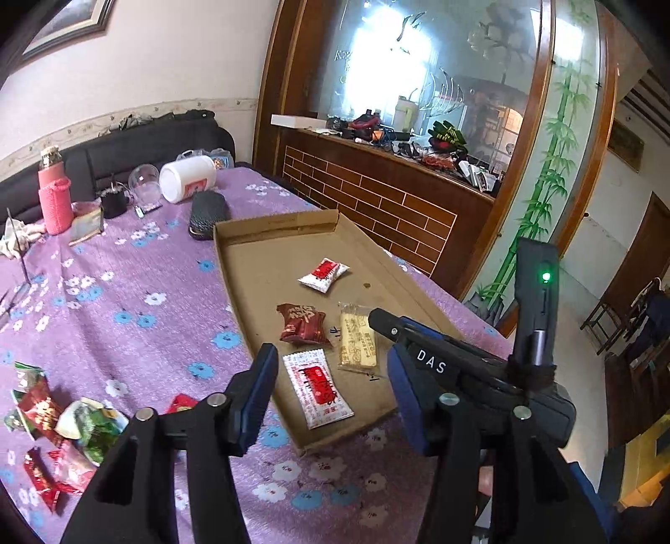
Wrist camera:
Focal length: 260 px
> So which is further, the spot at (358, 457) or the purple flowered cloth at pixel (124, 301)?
The purple flowered cloth at pixel (124, 301)
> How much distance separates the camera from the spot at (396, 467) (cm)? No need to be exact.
17 cm
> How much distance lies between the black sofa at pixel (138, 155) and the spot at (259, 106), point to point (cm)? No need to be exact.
81 cm
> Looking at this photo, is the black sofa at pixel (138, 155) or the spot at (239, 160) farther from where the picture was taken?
The spot at (239, 160)
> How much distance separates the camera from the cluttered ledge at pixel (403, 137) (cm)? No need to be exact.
93 cm
